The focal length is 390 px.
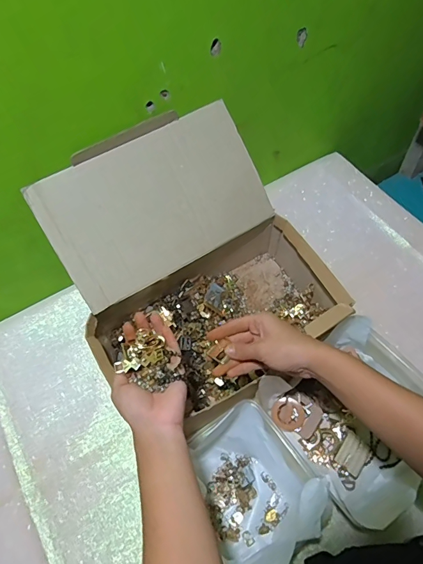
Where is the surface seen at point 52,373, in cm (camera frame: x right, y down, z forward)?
(-25.1, 14.4, 61.7)

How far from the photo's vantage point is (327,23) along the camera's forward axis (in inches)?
23.44

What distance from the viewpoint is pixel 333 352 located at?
414mm

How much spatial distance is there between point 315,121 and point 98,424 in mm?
654

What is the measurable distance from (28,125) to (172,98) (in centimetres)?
19.0

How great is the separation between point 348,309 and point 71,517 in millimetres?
455

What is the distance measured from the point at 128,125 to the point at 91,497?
1.645 ft

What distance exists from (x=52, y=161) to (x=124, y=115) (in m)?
0.112

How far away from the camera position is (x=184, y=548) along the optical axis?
32.4 centimetres

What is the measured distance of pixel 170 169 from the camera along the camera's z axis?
570mm

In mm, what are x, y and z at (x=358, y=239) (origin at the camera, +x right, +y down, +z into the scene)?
(266, -77, 708)

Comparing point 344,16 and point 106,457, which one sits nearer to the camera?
point 106,457

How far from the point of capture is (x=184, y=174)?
576 mm

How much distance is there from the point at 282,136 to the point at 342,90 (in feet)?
0.468

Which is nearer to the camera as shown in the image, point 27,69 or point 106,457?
point 27,69

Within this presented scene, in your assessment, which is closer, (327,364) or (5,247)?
(327,364)

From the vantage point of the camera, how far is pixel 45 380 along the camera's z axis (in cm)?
61.2

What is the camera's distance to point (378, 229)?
2.335ft

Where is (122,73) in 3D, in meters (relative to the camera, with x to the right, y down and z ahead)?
(-0.111, -0.259, 0.485)

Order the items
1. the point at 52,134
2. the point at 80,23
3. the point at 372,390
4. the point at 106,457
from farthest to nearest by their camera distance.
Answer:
the point at 106,457
the point at 52,134
the point at 80,23
the point at 372,390

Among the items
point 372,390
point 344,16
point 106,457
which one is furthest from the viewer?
point 344,16

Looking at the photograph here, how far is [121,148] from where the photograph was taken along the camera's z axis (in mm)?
548

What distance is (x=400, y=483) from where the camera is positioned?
0.481m
